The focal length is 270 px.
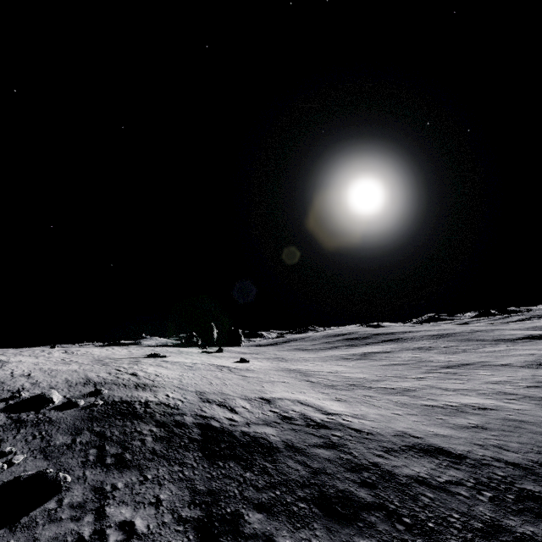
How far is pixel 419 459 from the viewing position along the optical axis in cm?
1212

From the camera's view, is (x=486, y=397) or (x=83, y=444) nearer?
(x=83, y=444)

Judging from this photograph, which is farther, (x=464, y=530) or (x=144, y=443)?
(x=144, y=443)

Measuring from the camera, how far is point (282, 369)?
117ft

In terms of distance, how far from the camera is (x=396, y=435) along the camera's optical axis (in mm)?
14523

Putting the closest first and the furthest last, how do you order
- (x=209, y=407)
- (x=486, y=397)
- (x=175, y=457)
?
(x=175, y=457) → (x=209, y=407) → (x=486, y=397)

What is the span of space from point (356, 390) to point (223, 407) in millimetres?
12086

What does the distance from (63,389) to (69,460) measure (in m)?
9.19

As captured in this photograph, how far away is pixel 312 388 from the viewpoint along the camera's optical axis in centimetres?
2430

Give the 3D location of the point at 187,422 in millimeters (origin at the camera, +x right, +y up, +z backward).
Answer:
(-4754, -8616, -15445)

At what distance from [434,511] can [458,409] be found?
36.8 ft

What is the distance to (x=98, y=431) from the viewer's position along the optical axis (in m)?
13.8

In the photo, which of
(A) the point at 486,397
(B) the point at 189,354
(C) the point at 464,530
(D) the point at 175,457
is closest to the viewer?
(C) the point at 464,530

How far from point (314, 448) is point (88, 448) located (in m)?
10.5

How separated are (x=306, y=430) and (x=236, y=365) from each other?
2349cm

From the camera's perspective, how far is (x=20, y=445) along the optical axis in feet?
39.7

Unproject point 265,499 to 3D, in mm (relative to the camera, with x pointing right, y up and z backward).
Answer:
(-198, -8224, -9766)

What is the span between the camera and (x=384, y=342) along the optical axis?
2813 inches

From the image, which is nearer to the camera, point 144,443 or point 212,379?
point 144,443

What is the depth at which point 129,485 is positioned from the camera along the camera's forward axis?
1020 cm

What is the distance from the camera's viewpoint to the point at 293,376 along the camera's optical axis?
30.0 meters

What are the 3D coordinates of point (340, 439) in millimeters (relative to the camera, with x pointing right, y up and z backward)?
(3582, -8767, -14062)

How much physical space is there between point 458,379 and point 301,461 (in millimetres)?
21751
